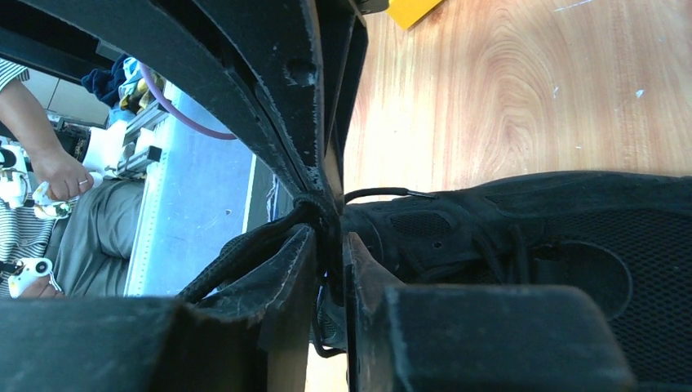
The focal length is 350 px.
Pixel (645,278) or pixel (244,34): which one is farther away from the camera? Pixel (645,278)
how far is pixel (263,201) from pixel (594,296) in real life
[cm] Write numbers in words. Thirty-four centimetres
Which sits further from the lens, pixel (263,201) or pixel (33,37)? Pixel (33,37)
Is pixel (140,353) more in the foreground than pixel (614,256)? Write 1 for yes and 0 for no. 1
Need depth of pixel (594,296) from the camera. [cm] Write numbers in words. Twelve centimetres
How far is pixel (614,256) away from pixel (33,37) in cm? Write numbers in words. Four hundred seventy-one centimetres
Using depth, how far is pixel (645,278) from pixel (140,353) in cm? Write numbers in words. Fourteen centimetres
